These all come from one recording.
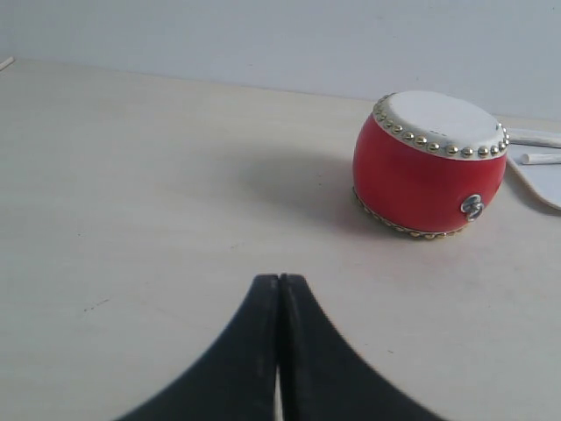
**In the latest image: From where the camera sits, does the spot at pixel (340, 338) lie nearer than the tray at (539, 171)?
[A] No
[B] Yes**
[B]

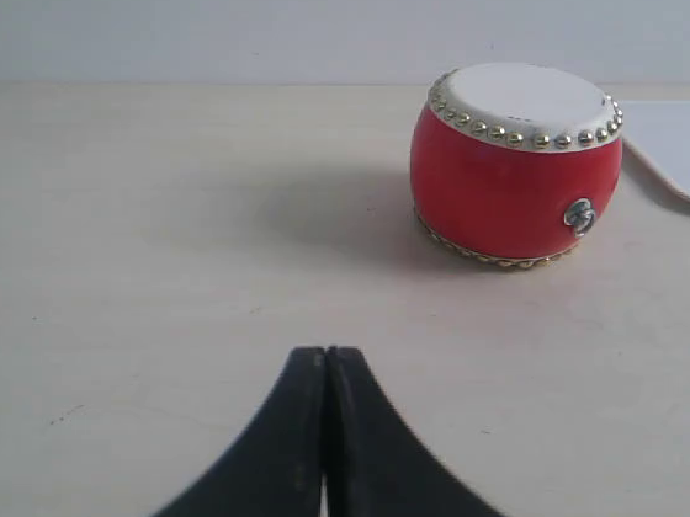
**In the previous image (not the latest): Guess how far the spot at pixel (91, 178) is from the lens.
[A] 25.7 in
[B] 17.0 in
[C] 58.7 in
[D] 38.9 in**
[B]

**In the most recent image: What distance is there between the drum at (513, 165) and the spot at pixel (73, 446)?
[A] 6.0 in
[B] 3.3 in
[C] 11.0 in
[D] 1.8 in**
[C]

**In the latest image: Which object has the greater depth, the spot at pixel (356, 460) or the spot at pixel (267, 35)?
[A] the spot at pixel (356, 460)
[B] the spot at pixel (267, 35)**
[B]

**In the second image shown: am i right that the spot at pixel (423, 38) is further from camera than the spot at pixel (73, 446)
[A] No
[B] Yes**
[B]

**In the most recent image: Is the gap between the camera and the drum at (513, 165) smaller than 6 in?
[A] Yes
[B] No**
[B]

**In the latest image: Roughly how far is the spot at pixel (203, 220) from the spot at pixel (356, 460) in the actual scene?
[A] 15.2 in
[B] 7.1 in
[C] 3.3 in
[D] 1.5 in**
[A]

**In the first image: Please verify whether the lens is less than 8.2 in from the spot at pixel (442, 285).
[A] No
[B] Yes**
[A]

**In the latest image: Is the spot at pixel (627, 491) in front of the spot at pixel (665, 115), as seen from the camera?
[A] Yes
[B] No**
[A]

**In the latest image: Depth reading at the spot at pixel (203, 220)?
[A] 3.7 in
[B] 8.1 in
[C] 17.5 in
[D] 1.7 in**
[C]

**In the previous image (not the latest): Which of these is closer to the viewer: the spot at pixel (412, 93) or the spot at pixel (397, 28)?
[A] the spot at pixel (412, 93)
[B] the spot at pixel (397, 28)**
[A]

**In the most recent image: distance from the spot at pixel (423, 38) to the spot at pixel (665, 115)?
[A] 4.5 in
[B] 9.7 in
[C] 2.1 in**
[B]

